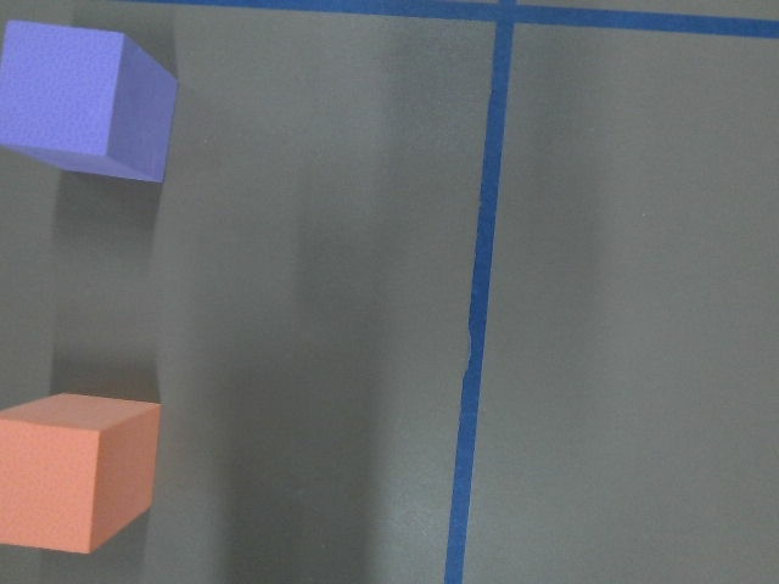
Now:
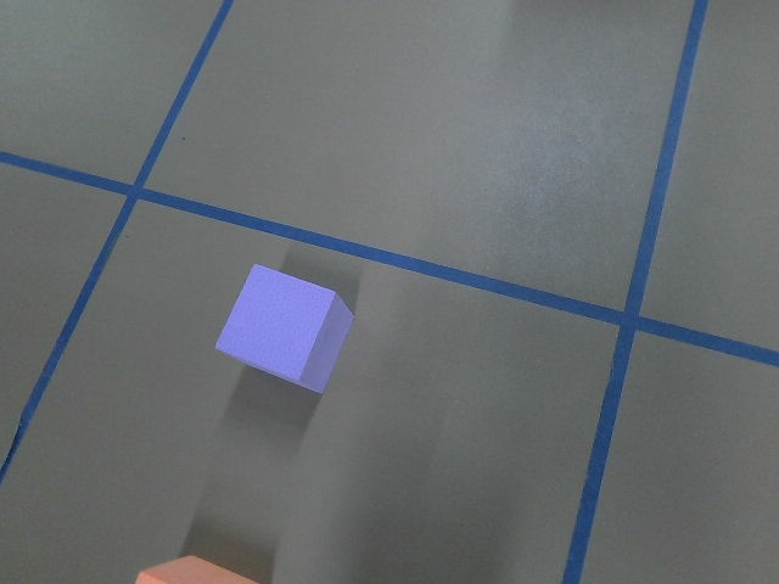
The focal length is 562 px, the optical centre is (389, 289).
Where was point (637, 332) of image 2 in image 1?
[516, 26]
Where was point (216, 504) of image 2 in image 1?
[74, 334]
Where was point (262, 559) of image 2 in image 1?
[143, 377]
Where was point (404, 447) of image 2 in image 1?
[273, 220]
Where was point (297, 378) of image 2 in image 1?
[105, 155]
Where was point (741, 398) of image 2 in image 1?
[639, 77]
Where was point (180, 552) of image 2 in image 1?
[50, 391]
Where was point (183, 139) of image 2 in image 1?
out of view
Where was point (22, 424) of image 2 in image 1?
out of view
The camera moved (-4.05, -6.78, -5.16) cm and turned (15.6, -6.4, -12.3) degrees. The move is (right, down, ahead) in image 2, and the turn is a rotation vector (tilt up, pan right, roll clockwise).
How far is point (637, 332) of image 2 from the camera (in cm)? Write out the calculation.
In image 1: (516, 26)
Lens distortion: small
Without the rotation = (516, 26) rotated by (-15.6, 6.4, 12.3) degrees = (607, 226)
Parallax in y = 226 - 332 = -106 px
Pixels from centre = 226 - 289 = -63 px
Depth = (focal length * move down - pixels from centre * move ahead) / parallax = (562 * (-6.78) - (-63) * (-5.16)) / (-106) = (-3810.36 - 325.08) / (-106) = -4135.44 / (-106) = 39.0 cm
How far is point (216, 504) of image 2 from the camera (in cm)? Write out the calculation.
In image 1: (74, 334)
Lens distortion: small
Without the rotation = (74, 334) rotated by (-15.6, 6.4, 12.3) degrees = (122, 424)
Parallax in x = 122 - 216 = -94 px
Pixels from centre = 122 - 389 = -267 px
Depth = (focal length * move right - pixels from centre * move ahead) / parallax = (562 * (-4.05) - (-267) * (-5.16)) / (-94) = (-2276.1 - 1377.72) / (-94) = -3653.82 / (-94) = 38.9 cm
